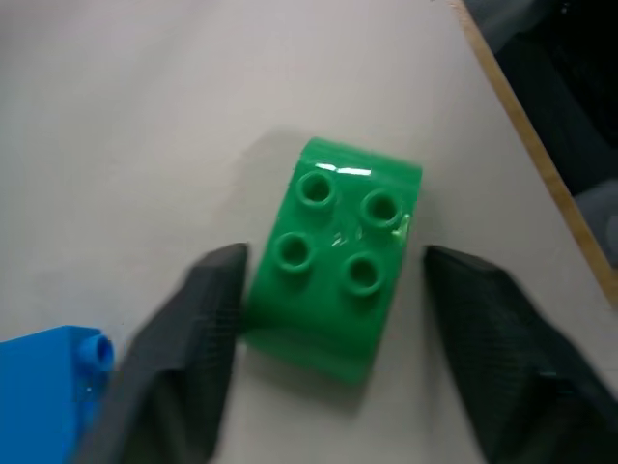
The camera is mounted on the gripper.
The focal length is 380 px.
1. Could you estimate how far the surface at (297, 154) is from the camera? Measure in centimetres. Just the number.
11.3
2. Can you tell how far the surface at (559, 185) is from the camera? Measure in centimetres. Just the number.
10.6
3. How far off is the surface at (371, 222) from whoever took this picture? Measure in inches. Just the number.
3.3
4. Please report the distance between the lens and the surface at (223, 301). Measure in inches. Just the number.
3.0
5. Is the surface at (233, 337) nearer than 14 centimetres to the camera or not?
yes
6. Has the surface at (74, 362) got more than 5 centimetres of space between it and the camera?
yes
